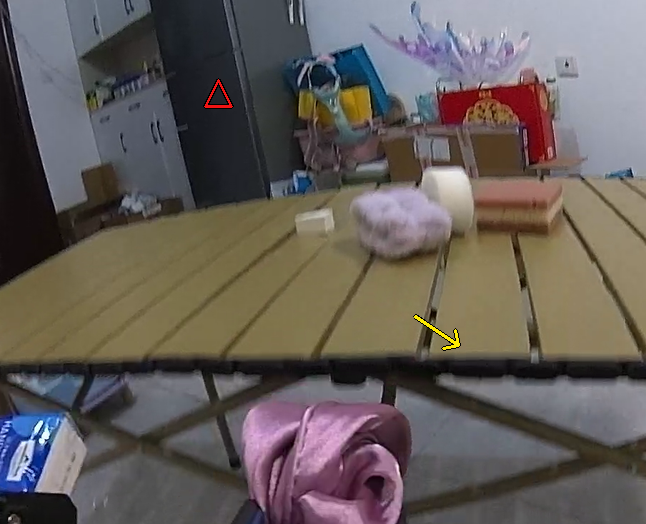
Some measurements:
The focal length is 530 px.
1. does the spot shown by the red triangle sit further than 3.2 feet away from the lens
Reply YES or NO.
YES
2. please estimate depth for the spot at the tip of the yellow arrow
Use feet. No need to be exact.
1 foot
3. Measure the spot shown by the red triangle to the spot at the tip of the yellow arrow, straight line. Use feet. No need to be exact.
8 feet
